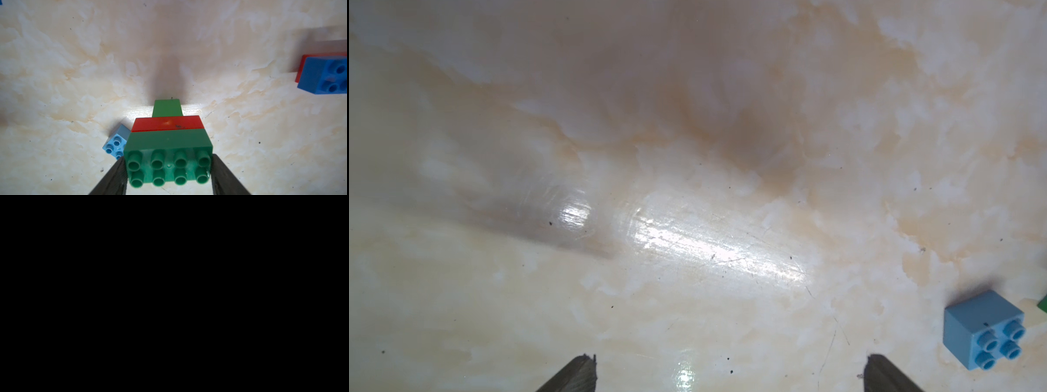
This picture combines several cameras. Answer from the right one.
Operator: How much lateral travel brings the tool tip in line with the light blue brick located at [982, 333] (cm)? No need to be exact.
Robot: 14 cm right
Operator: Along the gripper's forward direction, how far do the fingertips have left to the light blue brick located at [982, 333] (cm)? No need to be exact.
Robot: approx. 5 cm
